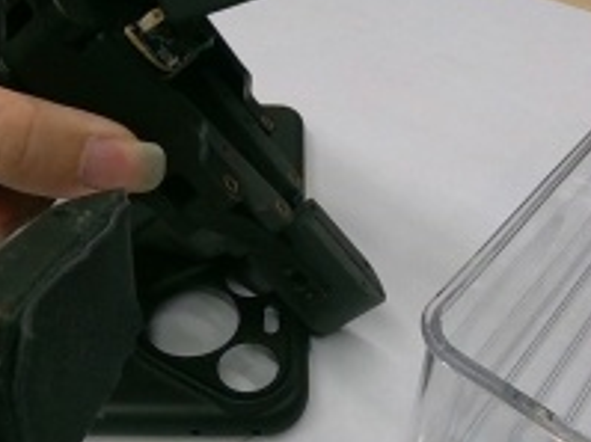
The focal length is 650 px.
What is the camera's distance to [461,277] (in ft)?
0.435

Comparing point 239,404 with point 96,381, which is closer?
point 96,381

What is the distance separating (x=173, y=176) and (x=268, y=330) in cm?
6.4

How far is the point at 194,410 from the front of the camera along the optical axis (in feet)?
0.601

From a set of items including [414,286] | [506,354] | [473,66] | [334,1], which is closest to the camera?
[506,354]

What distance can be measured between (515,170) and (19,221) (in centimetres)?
20.4

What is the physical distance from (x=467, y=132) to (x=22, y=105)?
0.216 m

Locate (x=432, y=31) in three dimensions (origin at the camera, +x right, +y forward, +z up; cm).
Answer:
(8.6, 39.4, 11.9)

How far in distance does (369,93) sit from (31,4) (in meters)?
0.209

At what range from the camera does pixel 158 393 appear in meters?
0.186

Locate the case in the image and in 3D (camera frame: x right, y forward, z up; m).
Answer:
(218, 369), at (-0.023, 0.203, -0.045)

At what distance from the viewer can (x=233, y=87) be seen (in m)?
0.208

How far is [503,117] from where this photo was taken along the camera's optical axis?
321mm

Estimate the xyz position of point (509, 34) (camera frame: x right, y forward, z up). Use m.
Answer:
(0.134, 0.393, 0.118)

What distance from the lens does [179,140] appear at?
0.543ft

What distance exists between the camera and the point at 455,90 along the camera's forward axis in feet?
1.110

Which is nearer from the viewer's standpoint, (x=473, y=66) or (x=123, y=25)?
(x=123, y=25)

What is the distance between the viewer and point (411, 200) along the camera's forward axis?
269 millimetres
